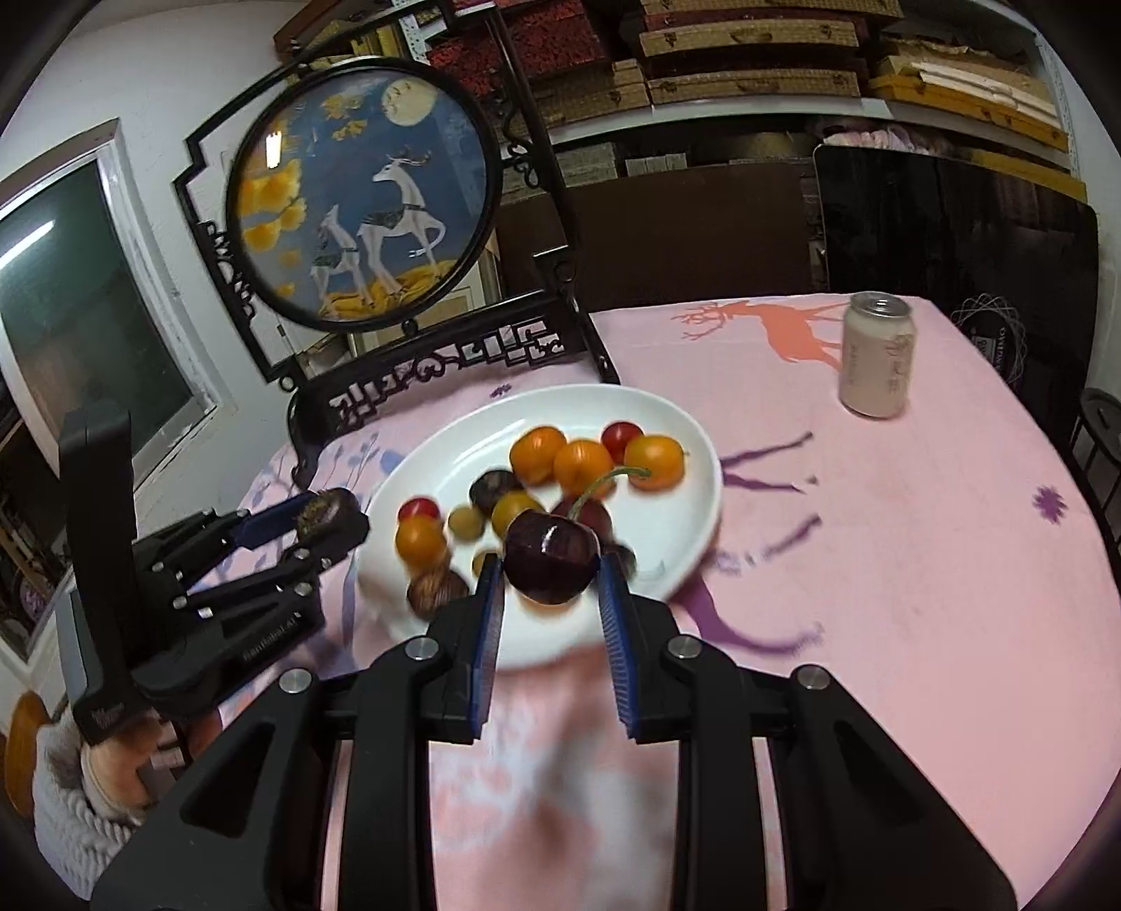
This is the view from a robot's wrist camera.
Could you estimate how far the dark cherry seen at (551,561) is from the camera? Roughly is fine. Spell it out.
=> eleven centimetres
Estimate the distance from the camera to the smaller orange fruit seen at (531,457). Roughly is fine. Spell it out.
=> thirty centimetres
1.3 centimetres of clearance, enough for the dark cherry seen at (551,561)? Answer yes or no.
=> no
